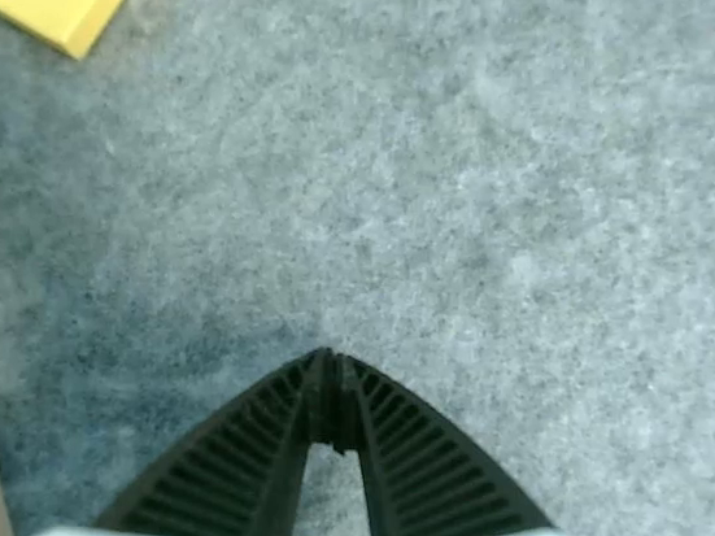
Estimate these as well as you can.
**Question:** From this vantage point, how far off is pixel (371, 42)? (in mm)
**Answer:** 145 millimetres.

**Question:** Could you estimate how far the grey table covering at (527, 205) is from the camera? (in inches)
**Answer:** 5.4 inches.

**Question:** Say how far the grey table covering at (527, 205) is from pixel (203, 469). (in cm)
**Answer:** 9.2 centimetres.

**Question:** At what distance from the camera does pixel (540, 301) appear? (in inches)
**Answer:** 5.3 inches.

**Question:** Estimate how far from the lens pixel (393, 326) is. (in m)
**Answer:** 0.137 metres.

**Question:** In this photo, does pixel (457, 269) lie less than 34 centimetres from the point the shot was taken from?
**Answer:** Yes.

